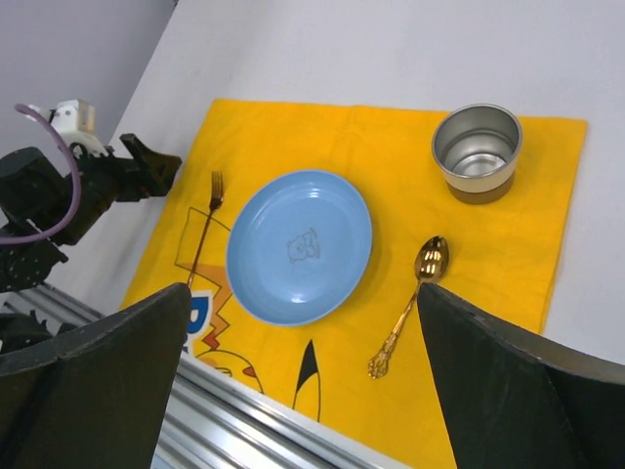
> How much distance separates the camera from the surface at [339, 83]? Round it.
about 55 cm
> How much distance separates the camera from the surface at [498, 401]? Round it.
about 9 cm
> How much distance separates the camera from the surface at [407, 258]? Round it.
about 42 cm
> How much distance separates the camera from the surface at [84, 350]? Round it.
about 8 cm
